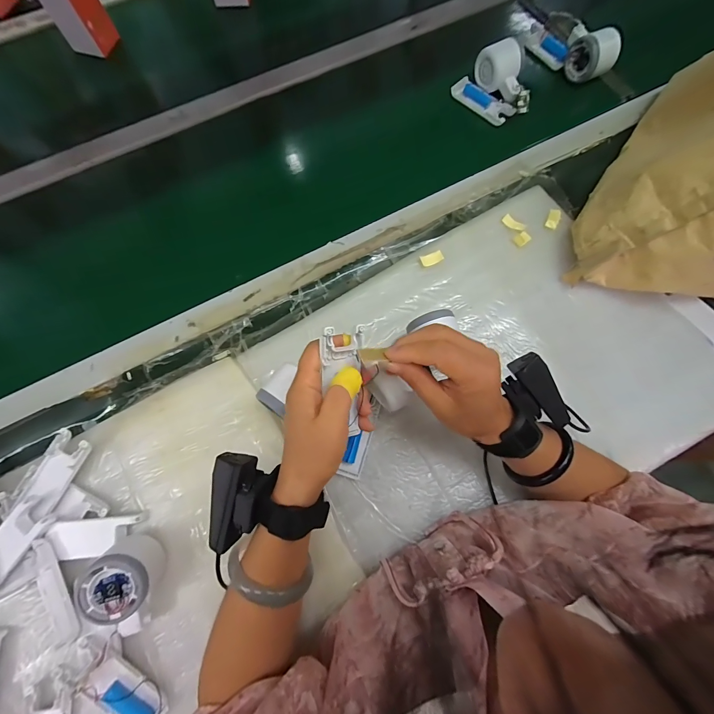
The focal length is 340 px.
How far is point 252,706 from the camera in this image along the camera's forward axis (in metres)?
0.236

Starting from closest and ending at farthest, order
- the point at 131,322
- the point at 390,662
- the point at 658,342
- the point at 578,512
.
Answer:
the point at 390,662 < the point at 578,512 < the point at 658,342 < the point at 131,322

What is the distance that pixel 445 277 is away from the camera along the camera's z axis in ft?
1.486

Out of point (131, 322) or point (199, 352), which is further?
point (131, 322)

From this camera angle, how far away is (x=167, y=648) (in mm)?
341

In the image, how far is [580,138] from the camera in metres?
0.526

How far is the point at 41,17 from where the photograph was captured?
0.608 meters

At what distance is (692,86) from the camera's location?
43.8 centimetres

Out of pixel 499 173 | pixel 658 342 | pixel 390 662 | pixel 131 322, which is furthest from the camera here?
pixel 131 322

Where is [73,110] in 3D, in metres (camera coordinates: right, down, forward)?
(-0.636, -0.553, 0.760)

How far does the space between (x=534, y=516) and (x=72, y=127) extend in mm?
1150

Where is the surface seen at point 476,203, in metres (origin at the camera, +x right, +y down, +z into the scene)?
(0.170, -0.217, 0.481)

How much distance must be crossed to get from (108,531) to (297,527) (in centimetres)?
24.4

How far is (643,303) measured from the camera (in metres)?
0.443

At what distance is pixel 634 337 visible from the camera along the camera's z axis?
442mm

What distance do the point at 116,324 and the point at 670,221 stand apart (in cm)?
83.9

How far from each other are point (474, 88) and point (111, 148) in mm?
585

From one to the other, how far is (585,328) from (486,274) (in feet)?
0.497

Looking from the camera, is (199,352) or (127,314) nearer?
(199,352)

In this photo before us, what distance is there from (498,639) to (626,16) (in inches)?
56.86

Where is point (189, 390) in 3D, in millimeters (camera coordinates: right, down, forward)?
(-201, 41, 408)

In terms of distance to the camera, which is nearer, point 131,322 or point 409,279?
point 409,279

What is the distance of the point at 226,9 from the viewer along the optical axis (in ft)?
2.071
